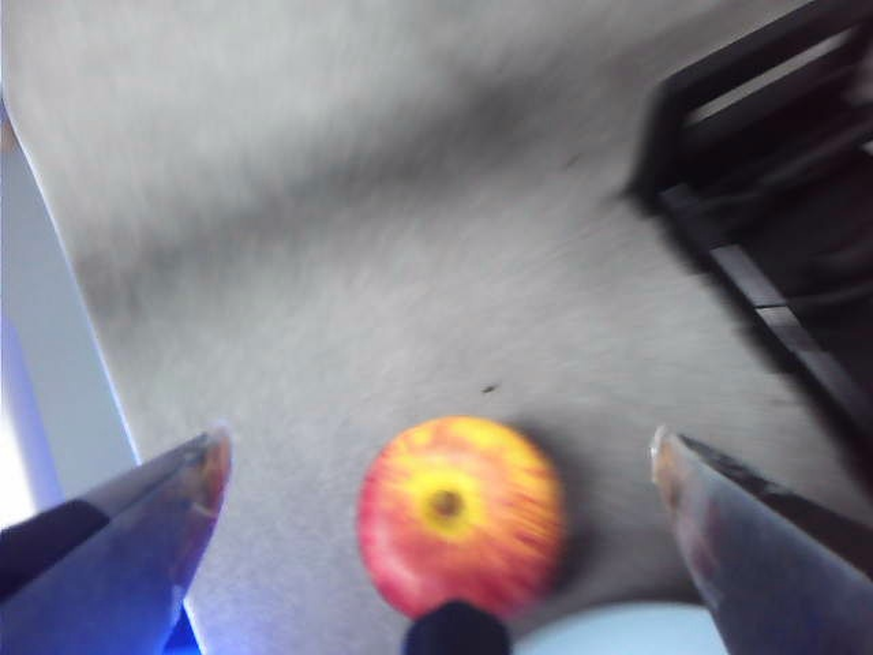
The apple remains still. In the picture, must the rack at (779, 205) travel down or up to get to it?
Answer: down
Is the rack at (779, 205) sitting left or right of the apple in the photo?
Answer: right
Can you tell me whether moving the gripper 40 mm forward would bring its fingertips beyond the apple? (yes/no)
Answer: No.
